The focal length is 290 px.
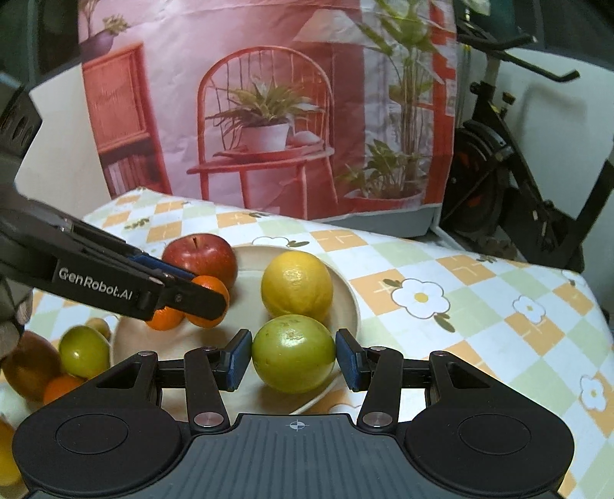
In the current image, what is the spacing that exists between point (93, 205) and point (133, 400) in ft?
4.422

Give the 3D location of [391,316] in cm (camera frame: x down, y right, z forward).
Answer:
(4.1, 8.2, 23.4)

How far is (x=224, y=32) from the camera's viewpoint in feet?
1.895

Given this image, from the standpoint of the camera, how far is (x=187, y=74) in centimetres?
62.7

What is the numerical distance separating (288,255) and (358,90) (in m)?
0.815

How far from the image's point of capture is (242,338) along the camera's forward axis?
0.410ft

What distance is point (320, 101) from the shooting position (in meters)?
0.772

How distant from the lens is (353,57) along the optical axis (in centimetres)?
70.0

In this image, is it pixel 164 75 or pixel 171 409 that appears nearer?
pixel 171 409

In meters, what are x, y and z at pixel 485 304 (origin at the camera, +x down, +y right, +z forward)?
(0.035, 0.185, 0.233)

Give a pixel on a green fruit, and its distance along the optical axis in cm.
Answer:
(293, 352), 12.5 cm

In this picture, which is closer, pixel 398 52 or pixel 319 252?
pixel 319 252

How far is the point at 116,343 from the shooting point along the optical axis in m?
0.190

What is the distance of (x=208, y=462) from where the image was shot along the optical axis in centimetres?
4.4

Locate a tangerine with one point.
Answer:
[216, 286]

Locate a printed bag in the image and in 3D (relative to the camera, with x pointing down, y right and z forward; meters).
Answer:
(268, 115), at (-0.456, -0.081, 0.763)

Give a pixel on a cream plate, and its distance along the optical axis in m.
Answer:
(345, 291), 0.227 m

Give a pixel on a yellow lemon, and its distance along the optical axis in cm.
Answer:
(296, 286), 19.6 cm

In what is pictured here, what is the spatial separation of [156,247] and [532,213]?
894 mm

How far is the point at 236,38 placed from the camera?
1.963ft

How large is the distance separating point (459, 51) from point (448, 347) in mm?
1201

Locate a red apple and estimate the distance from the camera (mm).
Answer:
(200, 255), 227 mm

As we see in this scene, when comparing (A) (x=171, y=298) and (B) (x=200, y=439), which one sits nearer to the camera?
(B) (x=200, y=439)
